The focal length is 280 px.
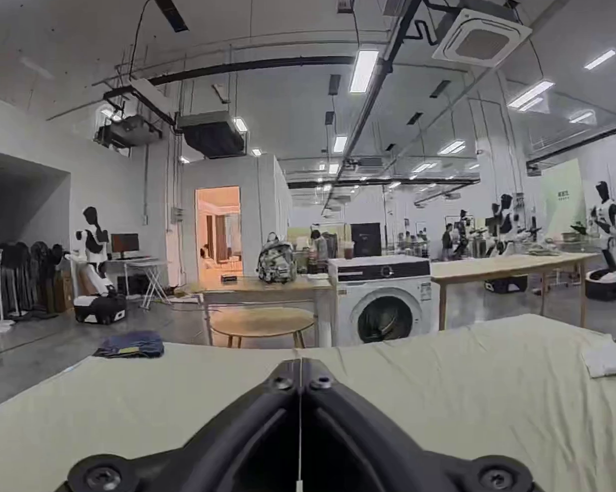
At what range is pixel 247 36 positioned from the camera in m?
4.749

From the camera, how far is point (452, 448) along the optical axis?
441 millimetres

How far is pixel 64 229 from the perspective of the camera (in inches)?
145.10

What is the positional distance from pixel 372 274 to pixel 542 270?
1330 millimetres

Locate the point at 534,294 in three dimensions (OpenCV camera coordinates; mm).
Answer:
(3460, 768, 3446)

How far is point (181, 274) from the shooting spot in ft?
20.803

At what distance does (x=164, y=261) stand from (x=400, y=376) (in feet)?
19.357

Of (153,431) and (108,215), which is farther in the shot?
(108,215)

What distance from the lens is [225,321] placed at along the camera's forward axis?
1.998 metres

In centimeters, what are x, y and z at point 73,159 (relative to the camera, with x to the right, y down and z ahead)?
(-413.8, -151.3, 375.1)

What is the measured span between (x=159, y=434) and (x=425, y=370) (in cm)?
77.8

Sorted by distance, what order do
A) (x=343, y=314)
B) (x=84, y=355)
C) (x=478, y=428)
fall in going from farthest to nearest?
(x=84, y=355), (x=343, y=314), (x=478, y=428)

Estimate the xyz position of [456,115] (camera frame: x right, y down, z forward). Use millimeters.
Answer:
(4248, -3640, 6824)

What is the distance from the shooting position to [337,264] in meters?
1.678

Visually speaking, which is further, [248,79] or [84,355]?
[248,79]

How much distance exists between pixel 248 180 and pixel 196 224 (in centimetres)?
166.0

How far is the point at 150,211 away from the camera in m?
5.770

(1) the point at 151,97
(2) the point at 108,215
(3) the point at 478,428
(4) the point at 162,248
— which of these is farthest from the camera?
(4) the point at 162,248

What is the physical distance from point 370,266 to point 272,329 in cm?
75.5

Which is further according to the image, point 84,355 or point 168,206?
point 168,206

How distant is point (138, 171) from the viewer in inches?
226.72

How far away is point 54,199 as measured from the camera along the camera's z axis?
3.686m

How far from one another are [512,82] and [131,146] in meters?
10.096
